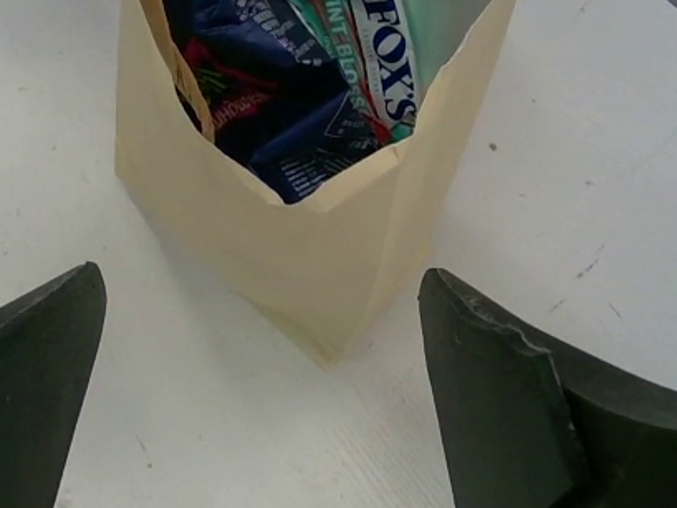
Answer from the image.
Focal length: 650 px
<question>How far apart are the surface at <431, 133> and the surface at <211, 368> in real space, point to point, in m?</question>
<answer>About 0.265m</answer>
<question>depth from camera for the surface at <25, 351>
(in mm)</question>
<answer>About 102mm</answer>
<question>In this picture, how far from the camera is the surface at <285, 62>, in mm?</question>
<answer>About 246mm</answer>
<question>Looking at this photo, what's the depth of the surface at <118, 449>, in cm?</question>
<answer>About 40.4cm</answer>
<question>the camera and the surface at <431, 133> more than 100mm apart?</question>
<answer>Yes</answer>
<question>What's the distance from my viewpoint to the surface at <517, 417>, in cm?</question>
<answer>About 9.2cm</answer>
